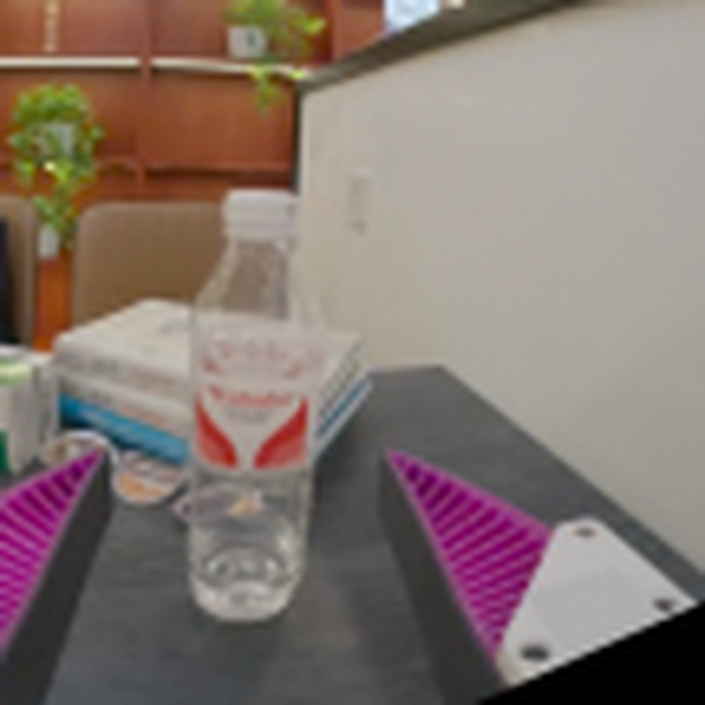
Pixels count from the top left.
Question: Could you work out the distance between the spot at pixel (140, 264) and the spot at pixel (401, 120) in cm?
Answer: around 53.8 centimetres

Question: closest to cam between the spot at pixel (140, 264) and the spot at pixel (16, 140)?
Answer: the spot at pixel (140, 264)

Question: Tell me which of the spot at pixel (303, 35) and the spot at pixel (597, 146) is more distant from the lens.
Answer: the spot at pixel (303, 35)

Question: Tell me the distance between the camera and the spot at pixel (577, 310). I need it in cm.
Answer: around 47.3 centimetres

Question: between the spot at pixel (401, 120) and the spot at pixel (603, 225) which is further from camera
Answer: the spot at pixel (401, 120)

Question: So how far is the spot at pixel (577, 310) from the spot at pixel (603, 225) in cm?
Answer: around 7.8 centimetres

